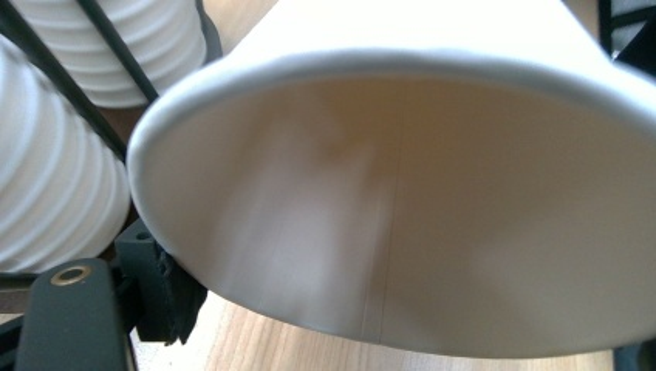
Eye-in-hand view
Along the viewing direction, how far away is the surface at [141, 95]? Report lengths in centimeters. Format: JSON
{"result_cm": 18.4}

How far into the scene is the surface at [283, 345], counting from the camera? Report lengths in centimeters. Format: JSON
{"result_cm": 16.6}

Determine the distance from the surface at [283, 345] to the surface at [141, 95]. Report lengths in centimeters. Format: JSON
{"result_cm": 15.4}

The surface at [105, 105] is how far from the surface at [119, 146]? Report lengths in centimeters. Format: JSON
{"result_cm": 4.0}

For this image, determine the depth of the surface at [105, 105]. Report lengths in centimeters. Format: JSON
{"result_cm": 18.7}

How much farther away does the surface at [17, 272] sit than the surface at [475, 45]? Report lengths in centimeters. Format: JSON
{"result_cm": 9.0}

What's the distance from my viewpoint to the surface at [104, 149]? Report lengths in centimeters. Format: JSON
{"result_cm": 15.3}

